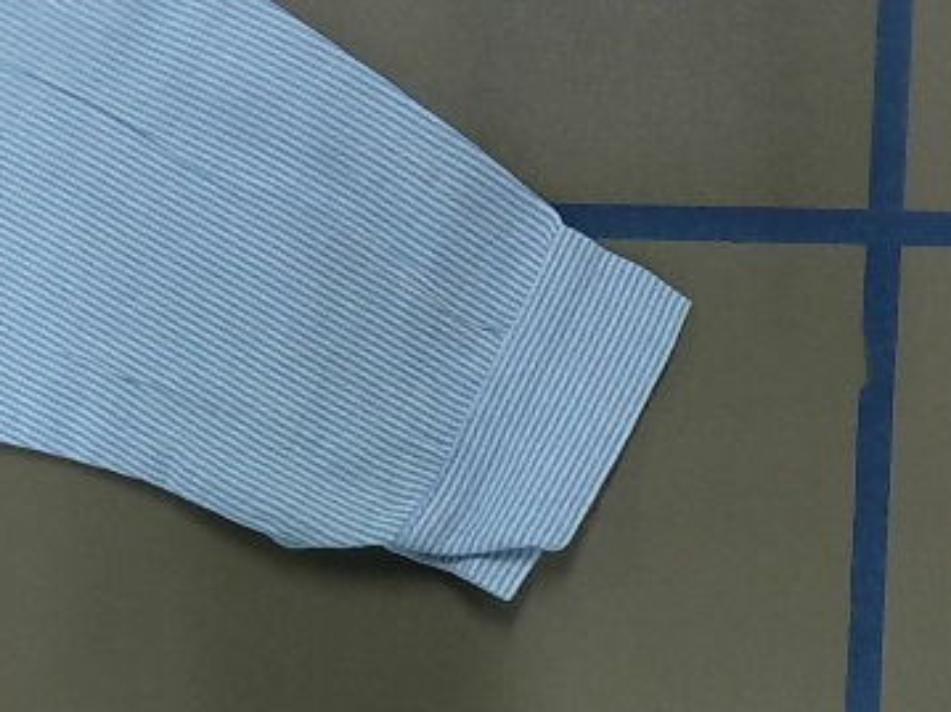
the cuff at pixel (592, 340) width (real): 4.4 centimetres
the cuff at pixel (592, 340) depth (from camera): 35.1 centimetres
